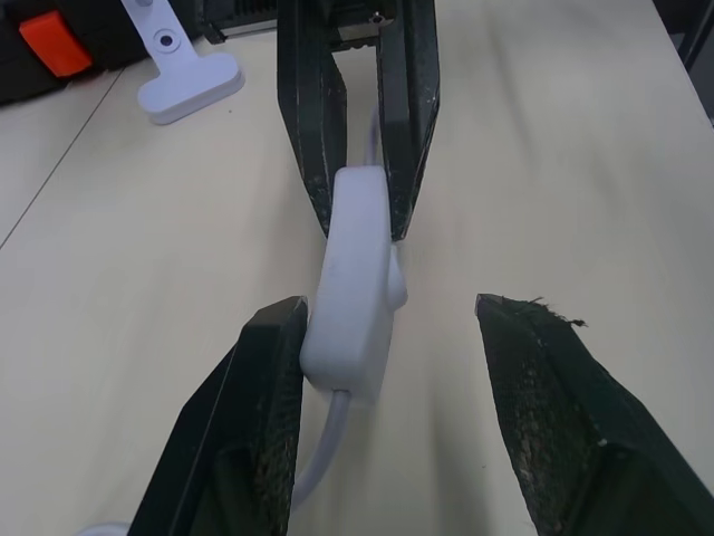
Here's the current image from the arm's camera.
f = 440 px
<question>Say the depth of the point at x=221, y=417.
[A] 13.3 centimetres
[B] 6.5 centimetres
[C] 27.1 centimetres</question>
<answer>B</answer>
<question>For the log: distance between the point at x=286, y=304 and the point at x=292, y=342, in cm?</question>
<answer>1.4 centimetres.</answer>
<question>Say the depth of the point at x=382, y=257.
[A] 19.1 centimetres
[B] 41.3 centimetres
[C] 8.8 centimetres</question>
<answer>C</answer>
